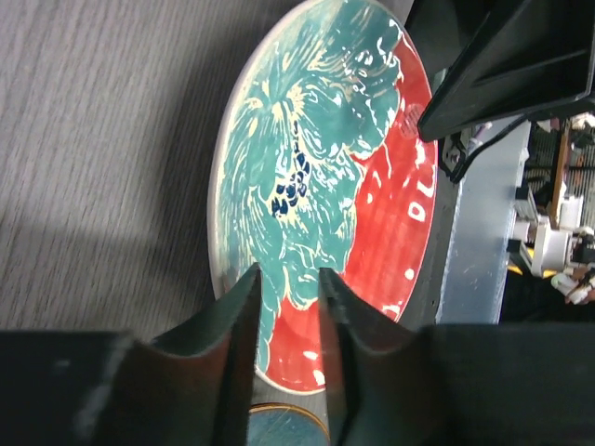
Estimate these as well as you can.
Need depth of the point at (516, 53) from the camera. Looks like 17.4 cm.
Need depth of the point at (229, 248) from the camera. Looks like 14.3 cm.
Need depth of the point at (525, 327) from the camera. Looks like 3.5 cm.
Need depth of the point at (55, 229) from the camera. Looks like 11.5 cm.
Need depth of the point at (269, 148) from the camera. Looks like 16.7 cm.
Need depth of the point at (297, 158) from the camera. Looks like 18.5 cm.
